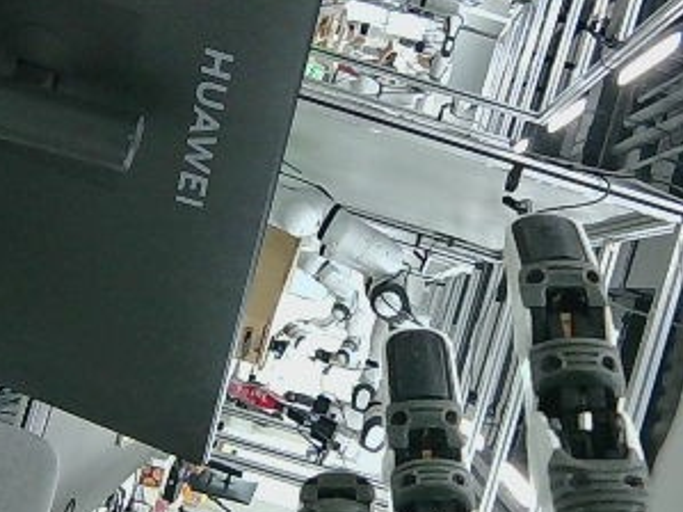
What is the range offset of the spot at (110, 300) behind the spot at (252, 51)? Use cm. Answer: Approx. 10.2 cm.
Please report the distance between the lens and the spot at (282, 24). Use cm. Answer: Approx. 62.2 cm.
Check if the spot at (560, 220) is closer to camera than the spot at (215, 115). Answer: Yes.
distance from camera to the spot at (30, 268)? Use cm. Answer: Approx. 74.0 cm.
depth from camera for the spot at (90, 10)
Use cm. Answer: Approx. 64.6 cm.
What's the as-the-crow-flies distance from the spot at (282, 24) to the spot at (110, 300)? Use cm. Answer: Approx. 23.6 cm.
